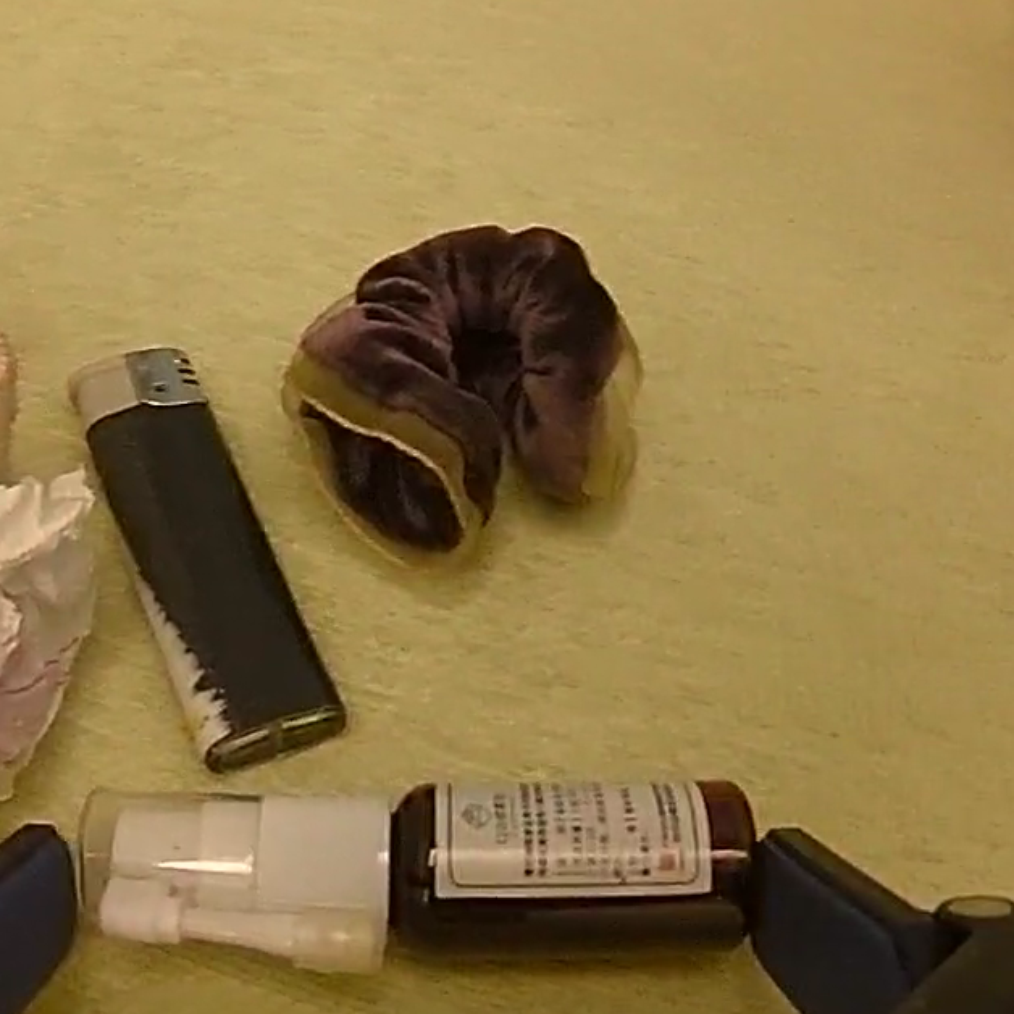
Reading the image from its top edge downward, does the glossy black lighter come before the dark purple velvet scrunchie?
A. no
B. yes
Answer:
A
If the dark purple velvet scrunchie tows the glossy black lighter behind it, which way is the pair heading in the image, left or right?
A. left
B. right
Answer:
B
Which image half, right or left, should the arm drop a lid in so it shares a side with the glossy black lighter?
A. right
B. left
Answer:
B
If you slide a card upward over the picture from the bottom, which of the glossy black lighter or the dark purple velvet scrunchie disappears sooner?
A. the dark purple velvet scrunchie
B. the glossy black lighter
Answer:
B
